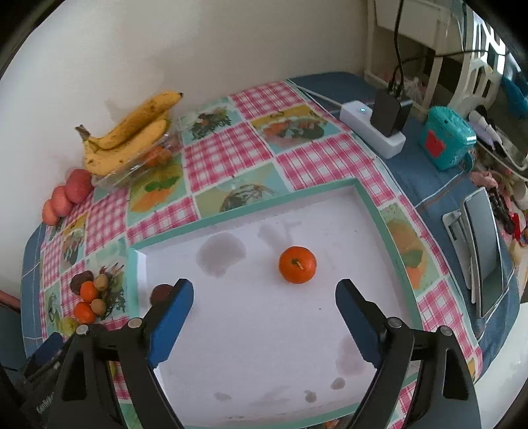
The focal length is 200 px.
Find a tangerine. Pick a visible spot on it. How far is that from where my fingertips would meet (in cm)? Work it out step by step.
Where the fingertips would meet: pixel (264, 282), depth ≈ 12.9 cm
Tangerine: pixel (297, 264), depth ≈ 18.2 cm
Forward = object depth - fingertip depth = 18.2 - 12.9 = 5.3 cm
Right of the fingertips ≈ 3.1 cm
Down from the fingertips ≈ -0.2 cm
Distance = sqrt(forward^2 + right^2 + down^2) = sqrt(5.3^2 + 3.1^2 + (-0.2)^2) = 6.1 cm
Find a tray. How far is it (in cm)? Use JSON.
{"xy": [264, 350], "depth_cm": 17.7}
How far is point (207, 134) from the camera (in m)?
0.336
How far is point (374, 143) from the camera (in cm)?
25.7
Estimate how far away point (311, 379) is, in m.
0.157
